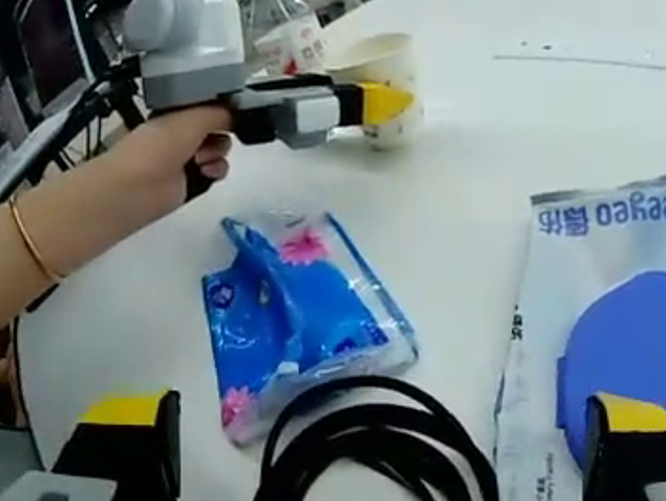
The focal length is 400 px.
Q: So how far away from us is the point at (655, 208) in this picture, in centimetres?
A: 15 cm.
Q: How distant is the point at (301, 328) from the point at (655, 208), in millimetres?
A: 190 mm.
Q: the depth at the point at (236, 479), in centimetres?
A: 18 cm.
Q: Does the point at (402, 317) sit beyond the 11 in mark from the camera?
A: No.
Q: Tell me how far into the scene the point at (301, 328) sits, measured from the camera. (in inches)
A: 8 in.
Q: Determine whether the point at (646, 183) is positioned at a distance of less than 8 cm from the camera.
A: No.
